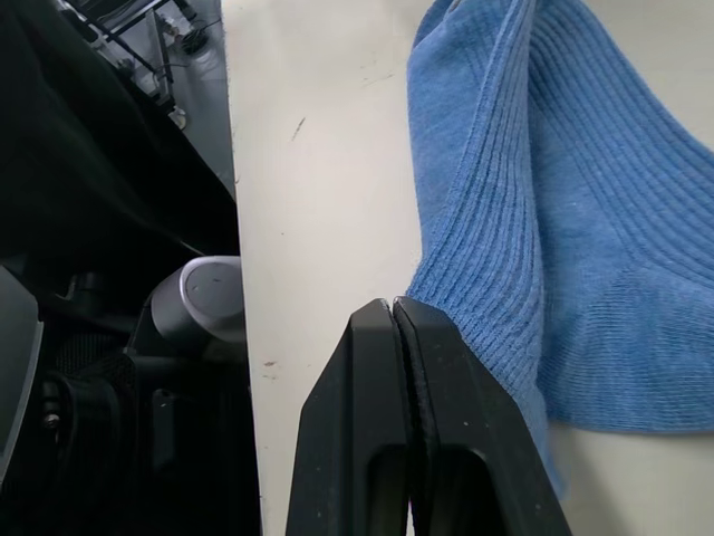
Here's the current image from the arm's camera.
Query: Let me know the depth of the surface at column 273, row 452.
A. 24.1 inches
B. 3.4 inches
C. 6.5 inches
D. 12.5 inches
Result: C.
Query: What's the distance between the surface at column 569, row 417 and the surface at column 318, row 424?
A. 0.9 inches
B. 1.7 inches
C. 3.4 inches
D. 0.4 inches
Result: C.
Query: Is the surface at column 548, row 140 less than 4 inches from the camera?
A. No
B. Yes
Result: A.
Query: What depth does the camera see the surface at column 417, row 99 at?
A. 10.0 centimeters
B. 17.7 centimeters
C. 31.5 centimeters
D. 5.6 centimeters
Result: B.
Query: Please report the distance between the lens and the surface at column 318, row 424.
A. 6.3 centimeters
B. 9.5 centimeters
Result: A.
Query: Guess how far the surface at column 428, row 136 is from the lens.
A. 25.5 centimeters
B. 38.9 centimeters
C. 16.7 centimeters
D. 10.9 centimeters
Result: C.
